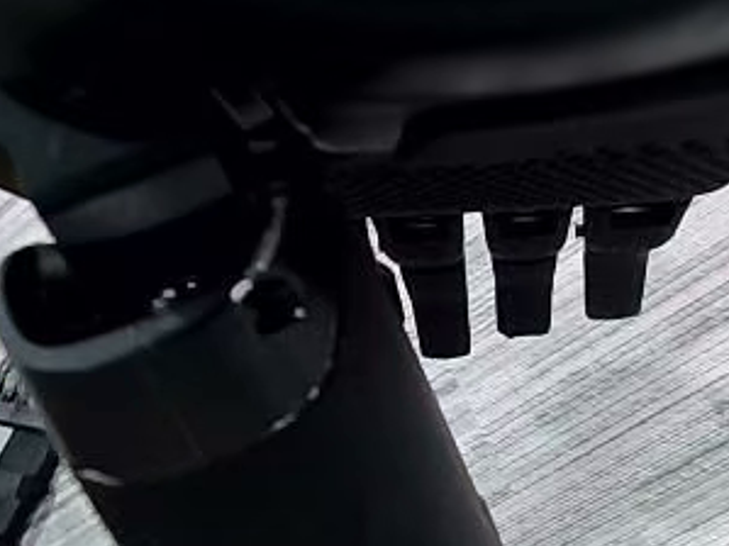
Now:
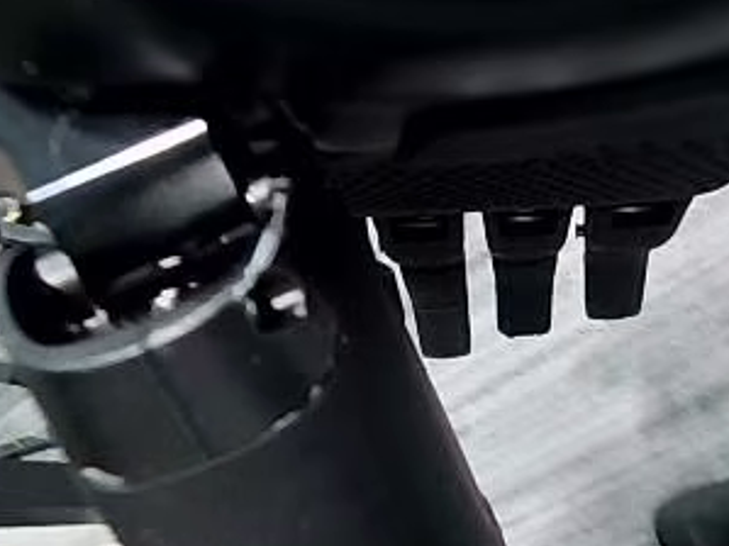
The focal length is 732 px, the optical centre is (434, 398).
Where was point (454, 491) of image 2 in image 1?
on the gripper
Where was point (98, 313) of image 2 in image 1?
on the gripper
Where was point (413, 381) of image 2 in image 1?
on the gripper
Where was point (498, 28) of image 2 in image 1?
on the gripper
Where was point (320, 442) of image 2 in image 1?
on the gripper
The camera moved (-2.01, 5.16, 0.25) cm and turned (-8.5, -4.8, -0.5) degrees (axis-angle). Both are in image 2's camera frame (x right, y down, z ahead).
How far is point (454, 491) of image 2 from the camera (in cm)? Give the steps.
Match in image 1: it moves with the camera, so can't triangulate
Depth ≈ 7.4 cm
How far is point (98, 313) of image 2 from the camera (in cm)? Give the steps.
Match in image 1: it moves with the camera, so can't triangulate
Depth ≈ 5.6 cm
